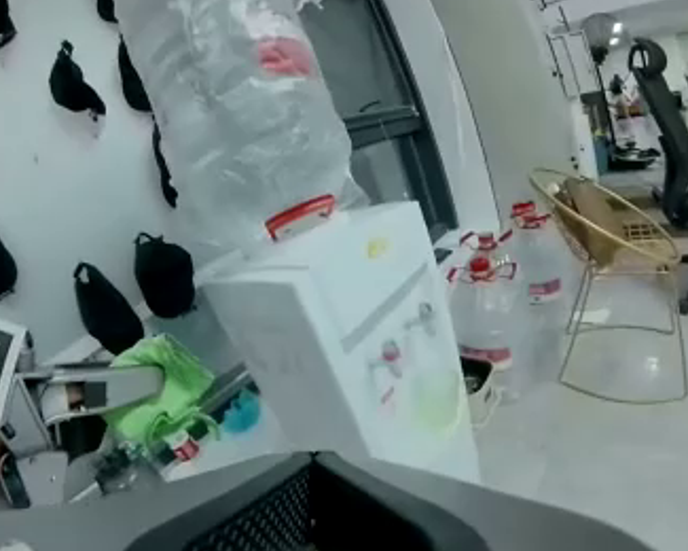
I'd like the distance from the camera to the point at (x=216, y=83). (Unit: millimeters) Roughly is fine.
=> Approximately 348 millimetres
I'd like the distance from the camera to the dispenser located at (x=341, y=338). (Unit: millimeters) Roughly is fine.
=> Approximately 381 millimetres
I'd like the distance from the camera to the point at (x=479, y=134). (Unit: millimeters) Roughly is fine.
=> Approximately 1601 millimetres
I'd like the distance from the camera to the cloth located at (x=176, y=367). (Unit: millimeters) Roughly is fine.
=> Approximately 257 millimetres
